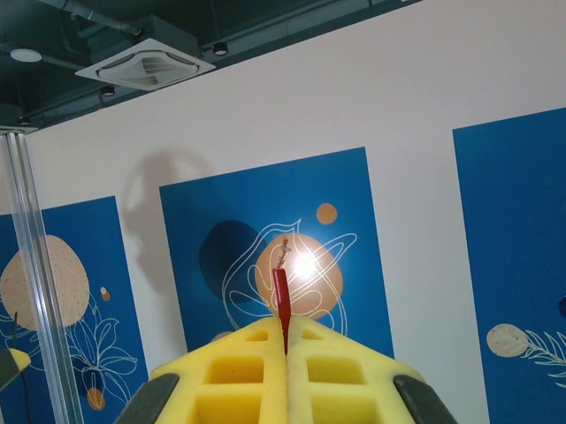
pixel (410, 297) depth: 535 millimetres.
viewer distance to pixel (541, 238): 459 millimetres.
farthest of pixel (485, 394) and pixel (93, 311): Pixel (93, 311).
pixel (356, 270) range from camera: 564 millimetres.
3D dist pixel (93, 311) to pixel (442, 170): 806 millimetres.
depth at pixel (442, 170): 498 millimetres.
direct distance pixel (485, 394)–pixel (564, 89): 434 millimetres.
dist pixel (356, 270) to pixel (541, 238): 255 millimetres.
